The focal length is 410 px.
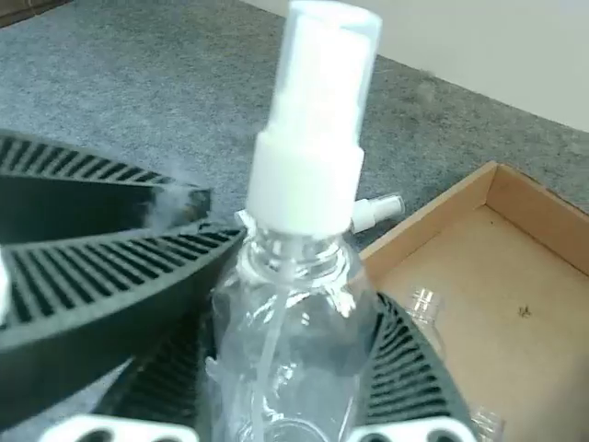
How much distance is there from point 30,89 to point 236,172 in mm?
260

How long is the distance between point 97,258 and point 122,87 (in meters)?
0.374

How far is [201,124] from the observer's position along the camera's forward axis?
0.383 m

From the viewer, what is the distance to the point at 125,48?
0.477m

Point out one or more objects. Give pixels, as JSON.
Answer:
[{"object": "clear bottle", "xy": [286, 368]}]

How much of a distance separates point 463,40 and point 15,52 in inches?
19.65

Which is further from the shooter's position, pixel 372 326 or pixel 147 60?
pixel 147 60

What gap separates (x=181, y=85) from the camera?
0.427m

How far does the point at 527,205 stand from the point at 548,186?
4.6cm

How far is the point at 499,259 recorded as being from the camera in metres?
0.291

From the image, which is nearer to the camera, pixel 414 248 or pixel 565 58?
pixel 414 248

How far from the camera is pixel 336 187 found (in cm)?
8.4

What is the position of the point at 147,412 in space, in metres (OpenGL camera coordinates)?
(-0.029, -0.036, -0.077)

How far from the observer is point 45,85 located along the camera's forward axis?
0.433 m

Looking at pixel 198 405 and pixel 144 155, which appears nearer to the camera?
pixel 198 405

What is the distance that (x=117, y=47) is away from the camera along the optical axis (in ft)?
1.573

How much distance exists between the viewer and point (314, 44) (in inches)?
2.96

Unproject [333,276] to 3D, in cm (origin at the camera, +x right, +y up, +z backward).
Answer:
(0.6, -1.2, -9.2)
